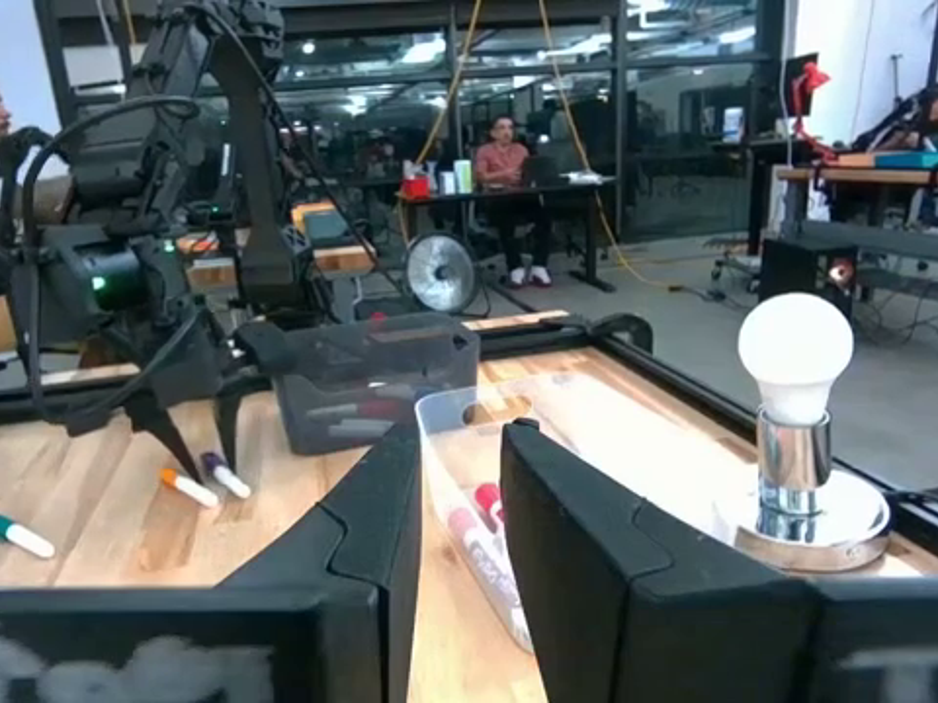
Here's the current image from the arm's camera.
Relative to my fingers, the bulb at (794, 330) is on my right.
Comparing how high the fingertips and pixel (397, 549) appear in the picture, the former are higher.
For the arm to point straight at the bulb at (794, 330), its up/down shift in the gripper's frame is 6.2 cm down.
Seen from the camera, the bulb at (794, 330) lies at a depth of 35.8 cm.
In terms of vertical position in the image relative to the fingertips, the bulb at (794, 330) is further up.
